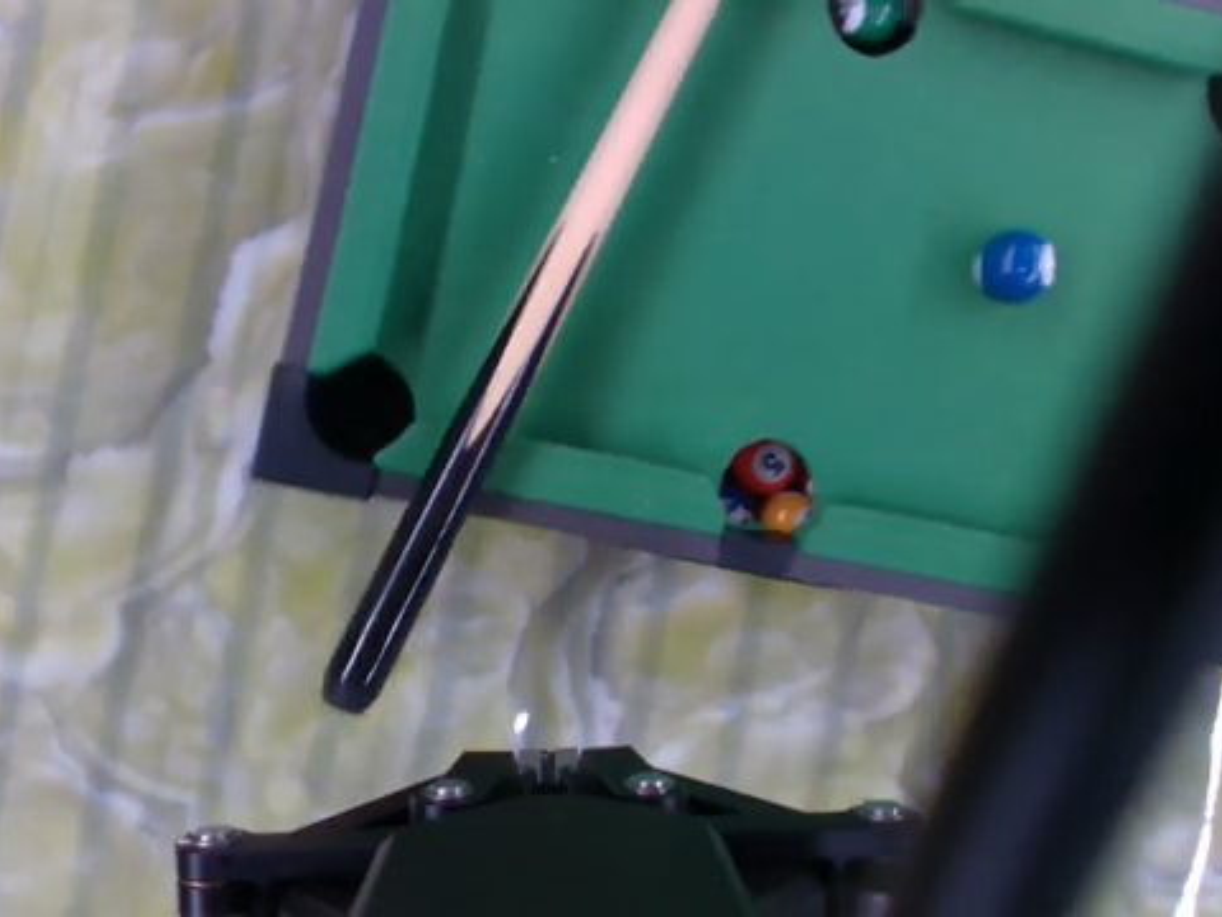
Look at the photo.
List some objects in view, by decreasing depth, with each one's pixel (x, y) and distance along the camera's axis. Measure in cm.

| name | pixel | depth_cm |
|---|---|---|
| red billiard ball | [772, 467] | 43.1 |
| orange billiard ball | [787, 513] | 43.1 |
| blue billiard ball | [739, 508] | 43.1 |
| blue billiard ball | [1014, 266] | 39.1 |
| wooden cue stick | [426, 531] | 36.6 |

